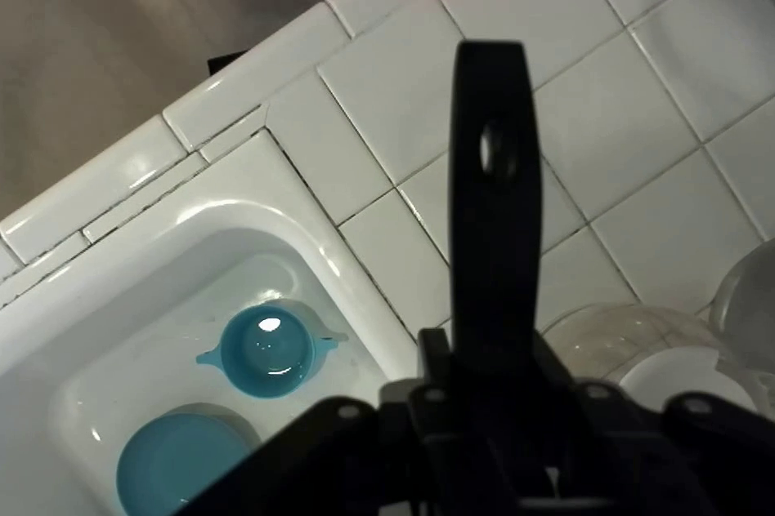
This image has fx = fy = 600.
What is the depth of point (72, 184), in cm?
47.0
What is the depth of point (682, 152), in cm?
48.4
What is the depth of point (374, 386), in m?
0.68
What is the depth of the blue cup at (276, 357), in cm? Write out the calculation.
Real size ≈ 10.0 cm
Edges: (226, 325), (307, 377)
Size in the image = √((307 - 226)² + (377 - 325)²) = 96 px
Distance from the camera = focal length × real size / size in the image = 600 × 10.0 / 96 = 62.5 cm
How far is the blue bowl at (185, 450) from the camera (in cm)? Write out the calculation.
Real size ≈ 13.3 cm
Edges: (119, 499), (222, 421)
Size in the image = √((222 - 119)² + (499 - 421)²) = 129 px
Distance from the camera = focal length × real size / size in the image = 600 × 13.3 / 129 = 61.9 cm
